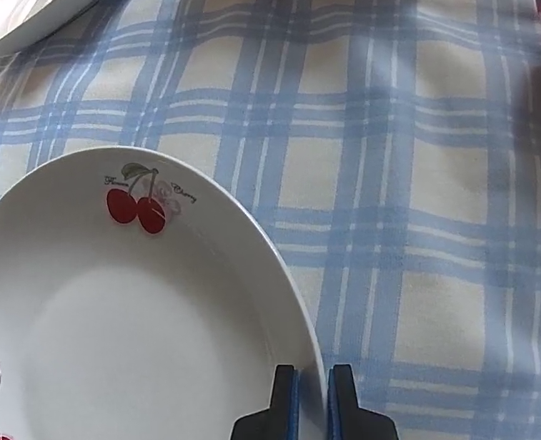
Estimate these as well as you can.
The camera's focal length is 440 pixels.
[request] From where this photo was taken, how far away is the checked tablecloth at (456, 235) (cm)?
[reply] Maybe 14 centimetres.
[request] Please estimate how far the spot at (215, 165) lies from the checked tablecloth at (456, 235). I need it in cm.
[reply] 10 centimetres or so.
[request] Now find how far the spot at (119, 301) is from the spot at (322, 315). I need it in cm.
[reply] About 8 centimetres apart.
[request] Is the spot at (522, 200) nearer the camera than the spot at (215, 165), or is it the reverse?
[reply] Should be the spot at (522, 200).
[request] How far off is the spot at (474, 56) from whoever took this picture (cm)?
[reply] 16 centimetres or so.
[request] Does the gap between the lens and the spot at (322, 315) exceed 10 centimetres?
[reply] Yep
